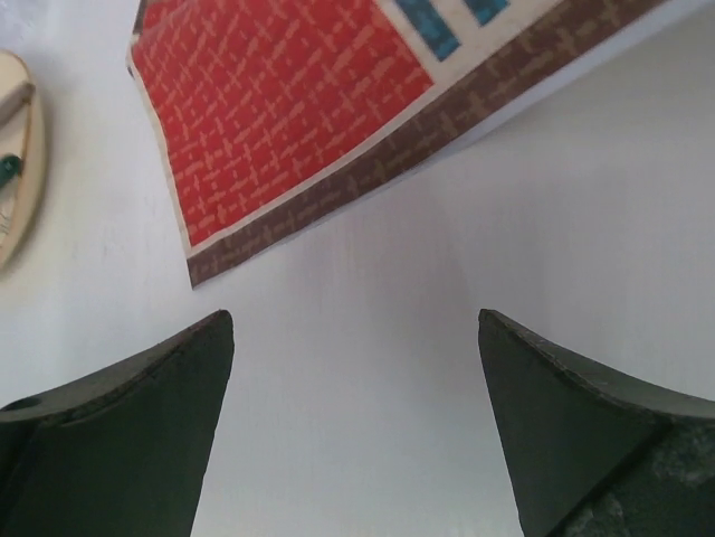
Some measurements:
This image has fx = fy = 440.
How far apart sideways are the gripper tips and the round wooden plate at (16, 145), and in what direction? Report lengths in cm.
Left: 24.1 centimeters.
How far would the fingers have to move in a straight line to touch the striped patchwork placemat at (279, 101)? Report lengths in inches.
Around 5.3 inches.
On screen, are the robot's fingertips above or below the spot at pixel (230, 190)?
Below.
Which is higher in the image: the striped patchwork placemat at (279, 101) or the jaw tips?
The striped patchwork placemat at (279, 101).
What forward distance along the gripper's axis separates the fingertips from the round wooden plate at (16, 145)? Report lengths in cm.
Around 18.2 centimeters.
